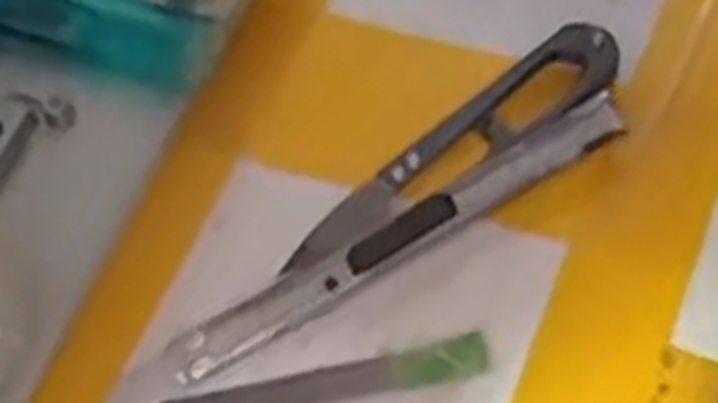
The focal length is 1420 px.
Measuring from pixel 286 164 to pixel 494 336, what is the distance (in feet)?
0.247

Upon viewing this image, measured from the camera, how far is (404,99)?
14.79 inches

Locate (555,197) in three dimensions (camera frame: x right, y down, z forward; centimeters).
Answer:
(4.8, -0.1, 34.7)

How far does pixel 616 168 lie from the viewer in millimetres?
352

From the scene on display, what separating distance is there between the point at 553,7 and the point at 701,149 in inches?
2.38

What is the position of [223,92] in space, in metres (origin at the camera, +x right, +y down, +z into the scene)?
(-0.036, -0.029, 0.377)

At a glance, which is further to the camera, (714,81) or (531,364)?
(714,81)

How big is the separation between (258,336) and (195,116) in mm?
67

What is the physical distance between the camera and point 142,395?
0.336 m

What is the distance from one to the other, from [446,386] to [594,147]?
0.072 meters

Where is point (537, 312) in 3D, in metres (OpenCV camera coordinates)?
(0.042, 0.026, 0.334)

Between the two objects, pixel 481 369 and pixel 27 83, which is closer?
pixel 481 369

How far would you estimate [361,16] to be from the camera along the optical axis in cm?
38.9

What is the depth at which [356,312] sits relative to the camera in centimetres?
33.7

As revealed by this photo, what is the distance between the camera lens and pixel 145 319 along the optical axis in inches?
13.71

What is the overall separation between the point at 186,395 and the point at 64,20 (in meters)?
0.102

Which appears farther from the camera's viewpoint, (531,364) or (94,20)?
(94,20)

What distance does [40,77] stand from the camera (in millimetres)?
363

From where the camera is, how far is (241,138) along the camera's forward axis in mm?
372

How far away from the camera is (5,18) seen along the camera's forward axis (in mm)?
368
